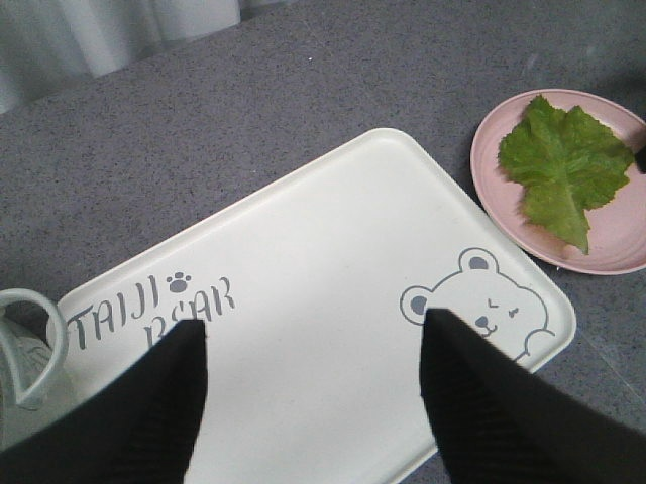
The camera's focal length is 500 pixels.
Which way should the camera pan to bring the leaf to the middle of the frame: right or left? right
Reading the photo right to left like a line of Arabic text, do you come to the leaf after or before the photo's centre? before
